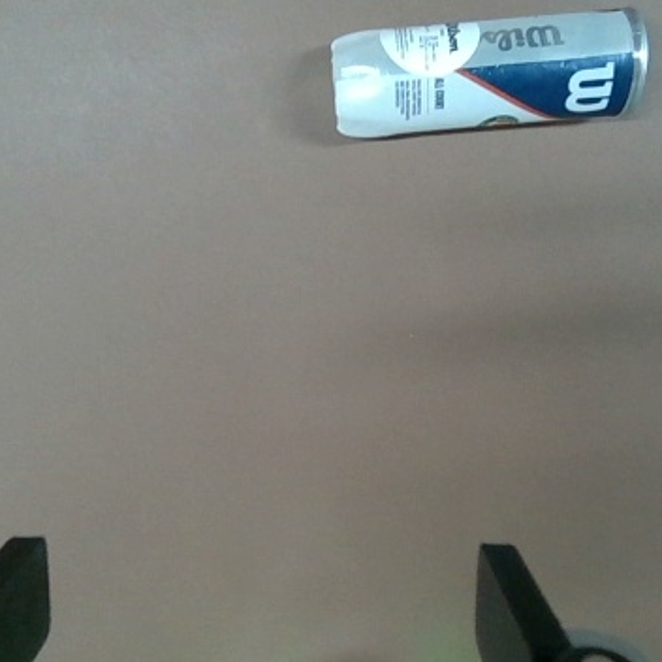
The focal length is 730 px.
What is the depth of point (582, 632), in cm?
67.6
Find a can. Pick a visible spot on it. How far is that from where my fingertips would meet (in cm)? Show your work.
Where the fingertips would meet: pixel (264, 584), depth ≈ 16.4 cm
Can: pixel (561, 66), depth ≈ 49.7 cm
Forward = object depth − fingertip depth = 49.7 − 16.4 = 33.3 cm
Right of the fingertips ≈ 18.2 cm
Down from the fingertips ≈ -22.8 cm
Straight-line distance = √(forward² + right² + down²) = √(33.3² + 18.2² + (-22.8)²) = 44.3 cm
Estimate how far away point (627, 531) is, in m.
0.66
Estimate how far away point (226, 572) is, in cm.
68.0
